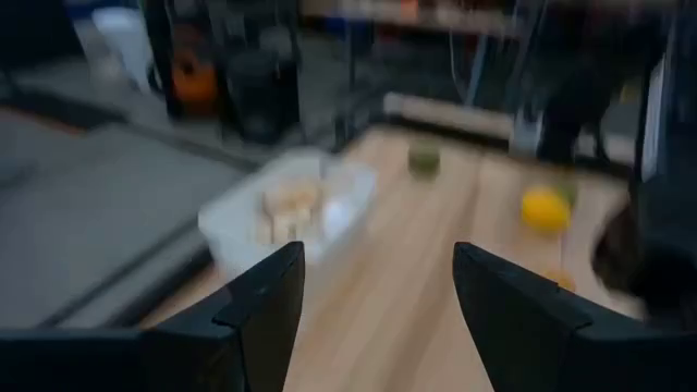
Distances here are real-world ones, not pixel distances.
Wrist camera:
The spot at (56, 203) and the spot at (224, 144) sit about 100 cm from each other.
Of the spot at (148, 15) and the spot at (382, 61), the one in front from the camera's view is the spot at (148, 15).
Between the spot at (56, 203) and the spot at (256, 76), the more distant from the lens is the spot at (256, 76).
